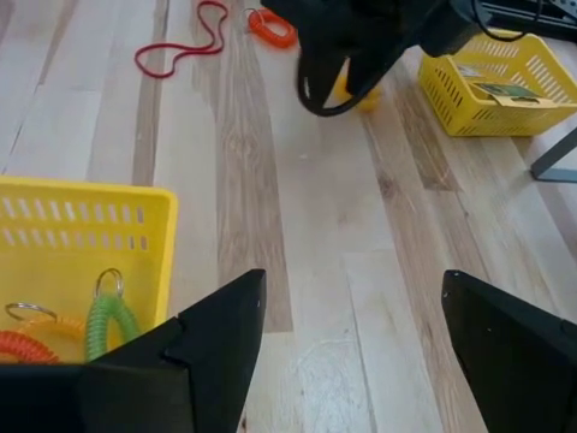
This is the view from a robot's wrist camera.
Sideways adjustment for the orange coil at (5,347) in cm? Use signs: + is right.
Answer: -15
how far is the green coil at (97,326) off the gripper centerline, left or right in cm? Count right as positive.
Answer: -12
Tell me how much farther the gripper must advance to line up with the green coil at (97,326). Answer in cm.
Answer: 7
